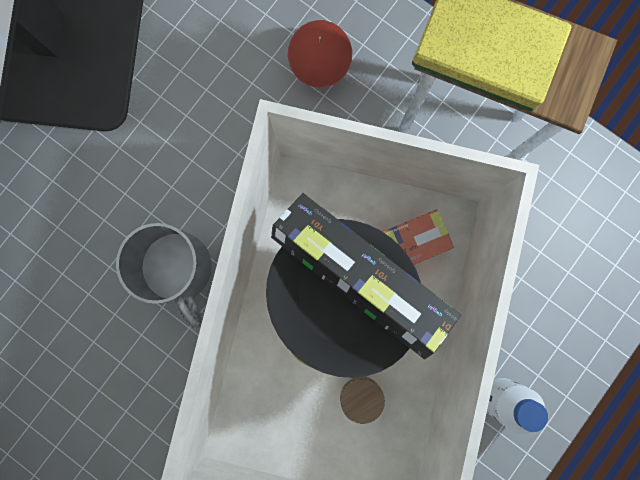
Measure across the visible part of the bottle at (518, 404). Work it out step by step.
Physical size ≈ 4.6 cm
Opposite edges: (507, 427), (527, 387)
Apparent size = sqrt((527 - 507)^2 + (427 - 387)^2) = 45 px
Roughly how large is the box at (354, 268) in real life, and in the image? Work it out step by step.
Physical size ≈ 18.4 cm
Opposite edges: (283, 213), (444, 338)
Apparent size = sqrt((444 - 283)^2 + (338 - 213)^2) = 204 px
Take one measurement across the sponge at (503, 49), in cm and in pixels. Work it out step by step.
Physical size ≈ 10.9 cm
Opposite edges: (428, 21), (555, 69)
Apparent size = sqrt((555 - 428)^2 + (69 - 21)^2) = 136 px
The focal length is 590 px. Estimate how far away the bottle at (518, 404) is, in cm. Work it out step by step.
Depth = focal length * physical size / apparent size = 590 * 4.6 / 45 = 60.3 cm
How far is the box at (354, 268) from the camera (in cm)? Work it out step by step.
Depth = focal length * physical size / apparent size = 590 * 18.4 / 204 = 53.2 cm
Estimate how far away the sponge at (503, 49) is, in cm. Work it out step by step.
Depth = focal length * physical size / apparent size = 590 * 10.9 / 136 = 47.3 cm
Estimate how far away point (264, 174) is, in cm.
61.2
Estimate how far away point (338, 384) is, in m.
0.68
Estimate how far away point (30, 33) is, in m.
0.65
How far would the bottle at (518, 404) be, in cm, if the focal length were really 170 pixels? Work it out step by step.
Depth = focal length * physical size / apparent size = 170 * 4.6 / 45 = 17.4 cm
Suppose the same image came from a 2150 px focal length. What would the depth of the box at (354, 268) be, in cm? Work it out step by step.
Depth = focal length * physical size / apparent size = 2150 * 18.4 / 204 = 193.9 cm
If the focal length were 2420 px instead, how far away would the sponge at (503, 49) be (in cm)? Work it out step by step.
Depth = focal length * physical size / apparent size = 2420 * 10.9 / 136 = 194.0 cm
